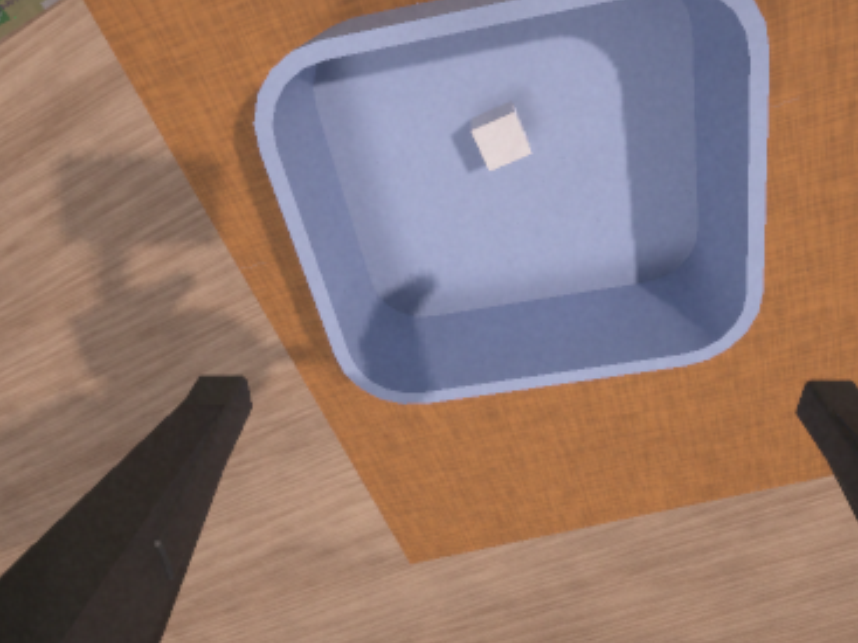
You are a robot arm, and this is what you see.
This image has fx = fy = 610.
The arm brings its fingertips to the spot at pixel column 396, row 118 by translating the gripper 48 millimetres left, 1 millimetre up and 191 millimetres forward.
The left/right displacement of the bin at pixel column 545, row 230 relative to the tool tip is 27 millimetres right.
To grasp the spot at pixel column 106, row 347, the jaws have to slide left.
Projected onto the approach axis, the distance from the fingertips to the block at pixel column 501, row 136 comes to 170 millimetres.
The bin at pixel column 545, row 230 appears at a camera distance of 316 millimetres.
